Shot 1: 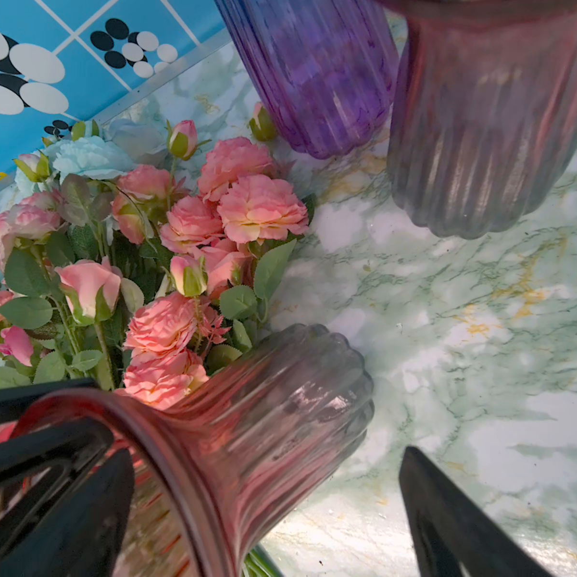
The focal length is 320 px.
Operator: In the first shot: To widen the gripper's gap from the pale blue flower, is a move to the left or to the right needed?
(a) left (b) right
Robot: (b)
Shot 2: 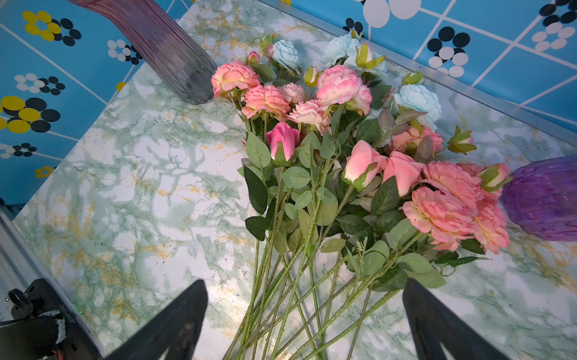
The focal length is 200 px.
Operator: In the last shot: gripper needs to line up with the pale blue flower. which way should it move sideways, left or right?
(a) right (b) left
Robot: (a)
